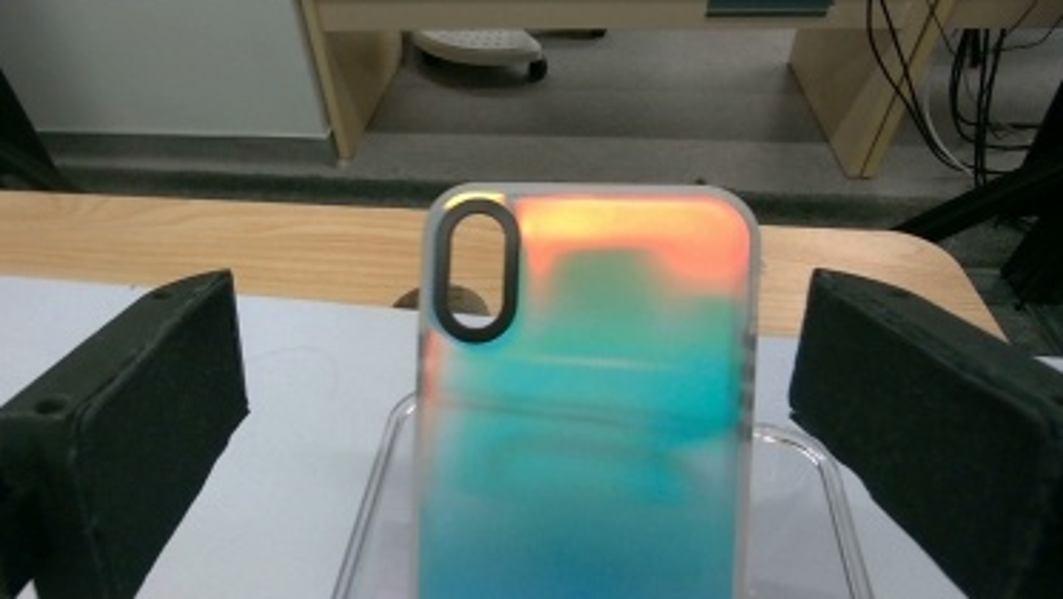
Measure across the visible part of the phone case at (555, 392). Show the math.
True size ≈ 7.3 cm
Edges: (417, 392), (750, 392)
Size in the image = 750 - 417 = 333 px
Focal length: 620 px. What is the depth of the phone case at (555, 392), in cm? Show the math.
Distance = focal length · true size / size in the image = 620 · 7.3 / 333 = 13.6 cm
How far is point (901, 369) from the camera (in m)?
0.07
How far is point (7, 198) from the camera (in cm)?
41.0
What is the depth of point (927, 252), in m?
0.31
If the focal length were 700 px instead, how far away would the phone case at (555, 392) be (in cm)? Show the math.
Distance = focal length · true size / size in the image = 700 · 7.3 / 333 = 15.3 cm
